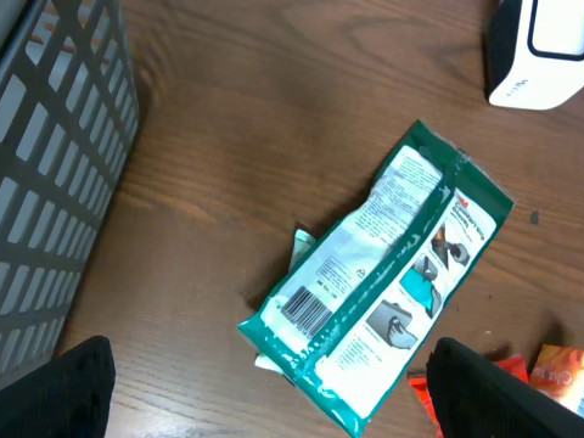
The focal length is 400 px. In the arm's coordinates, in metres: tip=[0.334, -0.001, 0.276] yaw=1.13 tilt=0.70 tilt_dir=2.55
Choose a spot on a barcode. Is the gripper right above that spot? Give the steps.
Barcode: pixel (304, 309)
Spot straight below the gripper: (228, 323)
Error right in the image ≈ 0.064 m
Error up in the image ≈ 0.014 m
Image right, in the arm's axes = (cos(yaw), sin(yaw)) = (cos(1.13), sin(1.13)) = (0.427, 0.904)
Image up, in the arm's axes = (-sin(yaw), cos(yaw)) = (-0.904, 0.427)
Move = error right × image right + error up × image up = 0.064 × (0.427, 0.904) + 0.014 × (-0.904, 0.427) = (0.015, 0.064) m
New position = tip + move = (0.334, -0.001) + (0.015, 0.064) = (0.349, 0.063) m
Length of the move = √(0.015² + 0.064²) = 0.066 m
Lined up (within 0.02 m)? 0.066 ≥ 0.02, so no
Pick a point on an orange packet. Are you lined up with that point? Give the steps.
Orange packet: pixel (570, 370)
Spot straight below the gripper: (228, 323)
Error right in the image ≈ 0.306 m
Error up in the image ≈ -0.038 m
Image right, in the arm's axes = (cos(yaw), sin(yaw)) = (cos(1.13), sin(1.13)) = (0.427, 0.904)
Image up, in the arm's axes = (-sin(yaw), cos(yaw)) = (-0.904, 0.427)
Move = error right × image right + error up × image up = 0.306 × (0.427, 0.904) + (-0.038) × (-0.904, 0.427) = (0.165, 0.260) m
New position = tip + move = (0.334, -0.001) + (0.165, 0.260) = (0.499, 0.259) m
Length of the move = √(0.165² + 0.260²) = 0.308 m
Lined up (within 0.02 m)? 0.308 ≥ 0.02, so no
